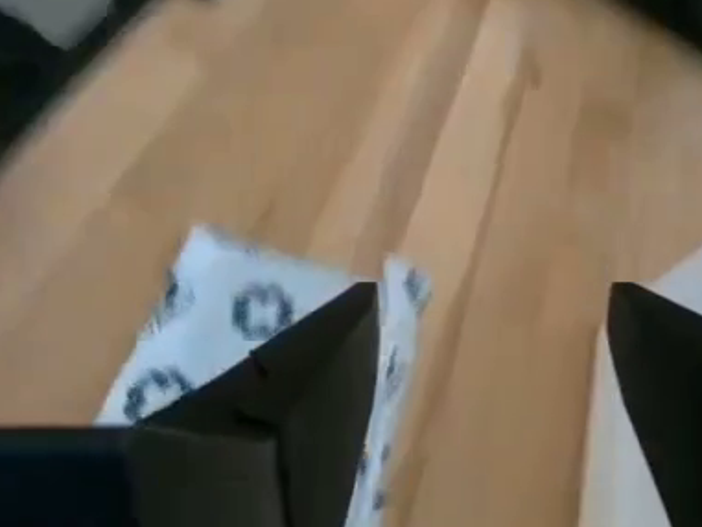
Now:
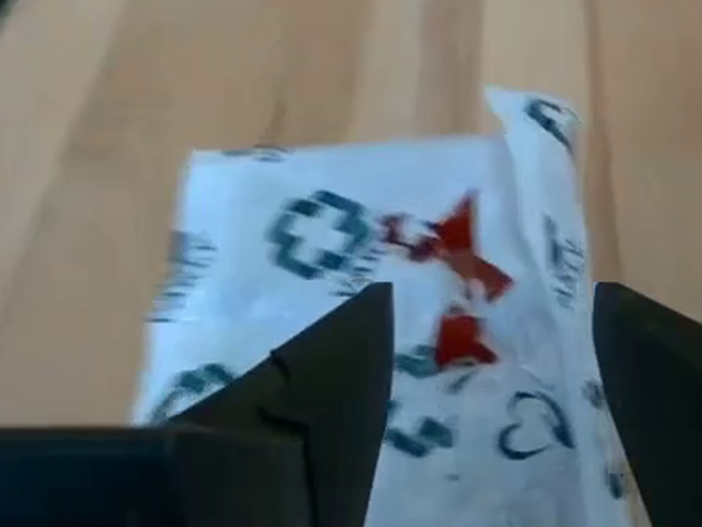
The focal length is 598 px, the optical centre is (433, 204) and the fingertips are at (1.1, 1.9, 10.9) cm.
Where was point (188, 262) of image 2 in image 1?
[172, 303]
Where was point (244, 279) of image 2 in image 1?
[207, 325]
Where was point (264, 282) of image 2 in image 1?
[219, 331]
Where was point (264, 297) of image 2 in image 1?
[216, 341]
